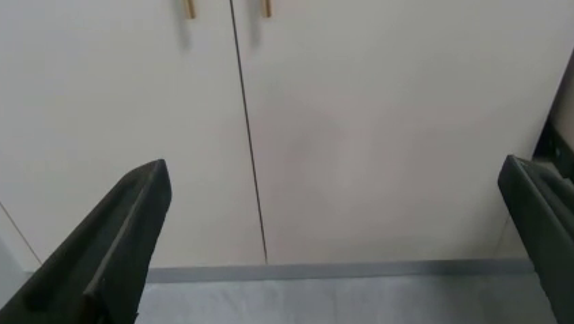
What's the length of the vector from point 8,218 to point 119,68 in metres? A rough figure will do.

It comes to 0.36 meters.

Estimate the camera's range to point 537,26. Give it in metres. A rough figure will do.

Its depth is about 0.51 meters.

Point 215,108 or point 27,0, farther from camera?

Point 215,108 lies farther out.

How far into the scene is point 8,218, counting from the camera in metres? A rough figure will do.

The camera is 0.71 meters from point 8,218.

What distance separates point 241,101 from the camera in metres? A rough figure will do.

About 0.58 meters.

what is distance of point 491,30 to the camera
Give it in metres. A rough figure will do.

Looks like 0.51 meters.

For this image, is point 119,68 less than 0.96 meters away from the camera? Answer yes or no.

yes

